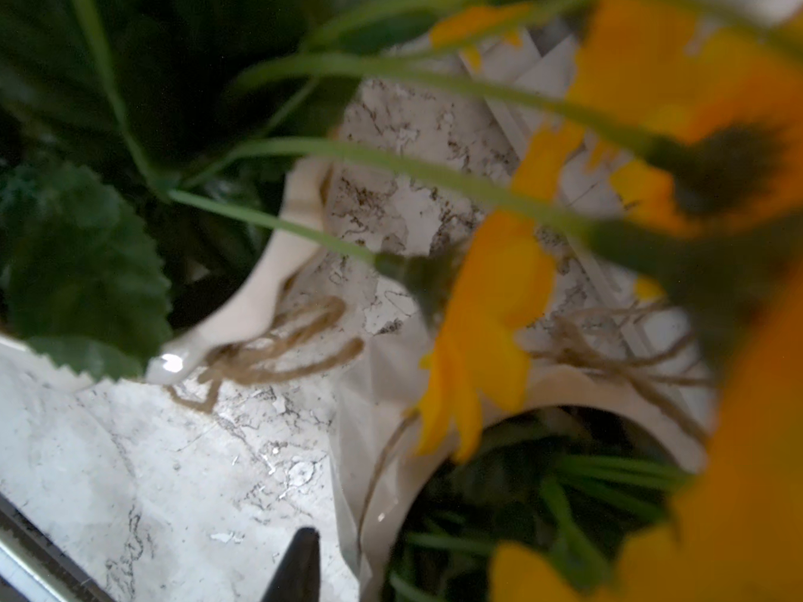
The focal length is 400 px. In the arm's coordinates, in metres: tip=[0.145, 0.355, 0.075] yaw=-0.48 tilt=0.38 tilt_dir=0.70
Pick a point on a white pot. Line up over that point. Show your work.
White pot: pixel (242, 320)
Spot straight below the gripper: (331, 438)
Gap right in the picture ≈ -0.023 m
Gap up in the picture ≈ 0.053 m
Picture right, in the arm's axes = (cos(yaw), sin(yaw)) = (cos(-0.48), sin(-0.48)) = (0.887, -0.462)
Picture up, in the arm's axes = (-sin(yaw), cos(yaw)) = (0.462, 0.887)
Move = gap right · picture right + gap up · picture up = -0.023 · (0.887, -0.462) + 0.053 · (0.462, 0.887) = (0.004, 0.058) m
Goal = tip + move = (0.145, 0.355) + (0.004, 0.058) = (0.149, 0.413) m
Length of the move = √(0.004² + 0.058²) = 0.058 m
Lined up already (within 0.02 m)? 0.058 ≥ 0.02, so no
